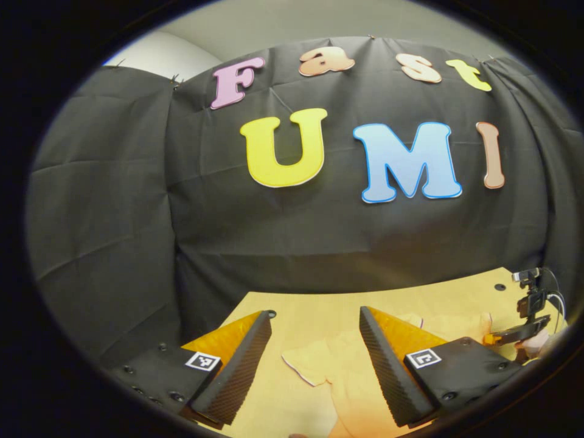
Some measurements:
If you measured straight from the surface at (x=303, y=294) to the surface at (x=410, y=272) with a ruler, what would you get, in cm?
Roughly 43.0 cm.

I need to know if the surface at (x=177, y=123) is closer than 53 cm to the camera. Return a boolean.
false

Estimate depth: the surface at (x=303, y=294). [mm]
The surface at (x=303, y=294) sits about 710 mm away.

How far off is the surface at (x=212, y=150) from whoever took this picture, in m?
The camera is 0.852 m from the surface at (x=212, y=150).

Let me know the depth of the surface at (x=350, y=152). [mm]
Looks like 658 mm.

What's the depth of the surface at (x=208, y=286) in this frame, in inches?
The depth is 34.4 in.

